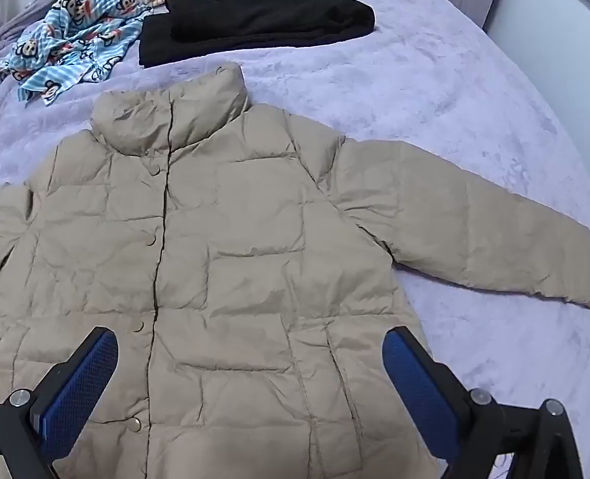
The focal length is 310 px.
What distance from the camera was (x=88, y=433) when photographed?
21.4 centimetres

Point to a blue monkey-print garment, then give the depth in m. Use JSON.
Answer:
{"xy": [74, 36], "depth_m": 0.498}

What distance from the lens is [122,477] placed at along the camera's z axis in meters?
0.194

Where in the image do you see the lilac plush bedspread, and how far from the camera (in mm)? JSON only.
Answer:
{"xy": [462, 97], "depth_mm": 465}

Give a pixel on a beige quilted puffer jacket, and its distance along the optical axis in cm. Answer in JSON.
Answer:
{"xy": [206, 271], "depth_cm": 30.8}

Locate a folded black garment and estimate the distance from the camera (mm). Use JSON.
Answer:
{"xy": [257, 21], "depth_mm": 526}

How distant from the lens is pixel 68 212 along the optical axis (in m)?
0.333

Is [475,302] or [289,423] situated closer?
[289,423]

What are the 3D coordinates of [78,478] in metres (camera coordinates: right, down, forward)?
(-0.201, 0.241, 0.185)

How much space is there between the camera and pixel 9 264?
11.46 inches

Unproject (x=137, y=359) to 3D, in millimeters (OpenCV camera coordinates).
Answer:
(-148, 117, 257)

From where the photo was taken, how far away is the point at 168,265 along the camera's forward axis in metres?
0.310

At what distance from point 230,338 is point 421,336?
0.595 ft

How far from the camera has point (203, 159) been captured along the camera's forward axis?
0.373 m

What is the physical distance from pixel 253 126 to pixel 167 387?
1.033ft

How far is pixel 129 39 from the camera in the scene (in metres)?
0.537

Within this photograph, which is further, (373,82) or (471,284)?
(373,82)

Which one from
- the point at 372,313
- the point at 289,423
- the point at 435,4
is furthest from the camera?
the point at 435,4

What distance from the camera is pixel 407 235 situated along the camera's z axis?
0.313 metres

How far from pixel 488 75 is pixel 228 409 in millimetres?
732

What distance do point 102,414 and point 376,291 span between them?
0.962 ft
